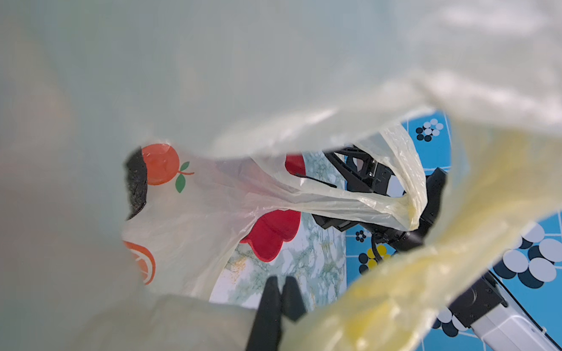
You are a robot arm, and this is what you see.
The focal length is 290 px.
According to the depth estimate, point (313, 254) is 26 inches from the camera.
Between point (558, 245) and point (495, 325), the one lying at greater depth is point (558, 245).
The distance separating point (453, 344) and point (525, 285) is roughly 8 inches.
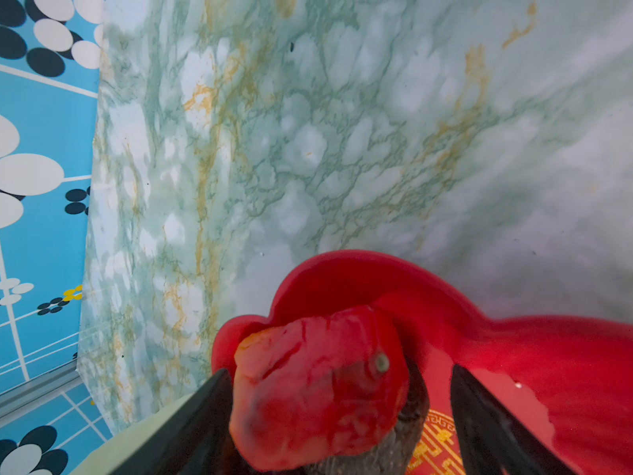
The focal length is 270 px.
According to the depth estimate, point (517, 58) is 4 inches from the camera.
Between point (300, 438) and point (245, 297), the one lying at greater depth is point (245, 297).
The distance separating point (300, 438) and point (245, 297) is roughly 6 inches.
